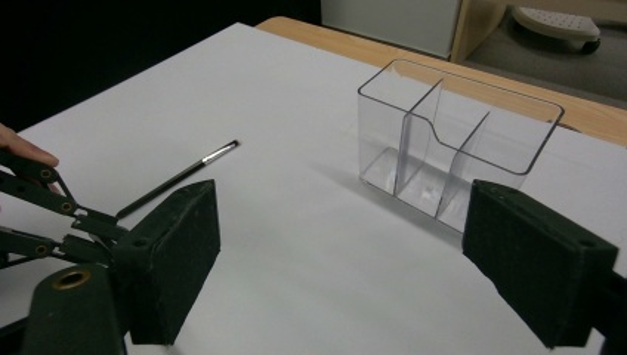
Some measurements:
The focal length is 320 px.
Need depth of the point at (343, 241) from the camera. (in meters)
0.274 m.
Less than 0.3 m between the lens and the point at (357, 48)? Return a boolean.
False
0.25 m: is the point at (178, 76) farther than that from the camera? Return a boolean.
True
